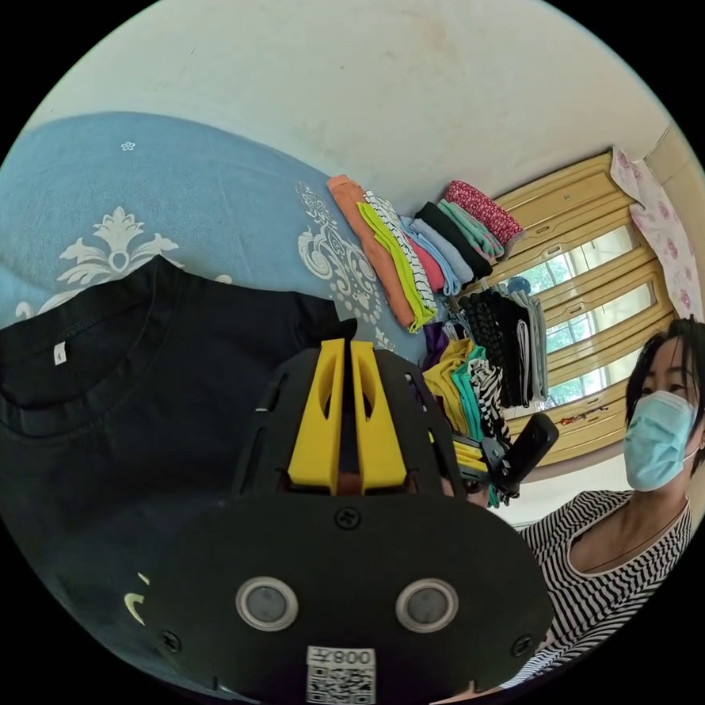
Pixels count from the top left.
What distance is pixel column 203, row 417 from the camera at? [cm]
~17 cm.
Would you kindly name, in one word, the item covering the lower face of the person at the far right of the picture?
Mask
Order pixel column 225, row 452 and the bed near column 368, row 287 by distance to the camera: which is closest?
Pixel column 225, row 452.
Find the depth of pixel column 318, row 457. [cm]
~7 cm.
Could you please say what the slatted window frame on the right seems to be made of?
Light yellowish wood.
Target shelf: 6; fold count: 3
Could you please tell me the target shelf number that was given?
The target shelf is number 6.
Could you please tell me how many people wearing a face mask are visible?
There is one person wearing a face mask.
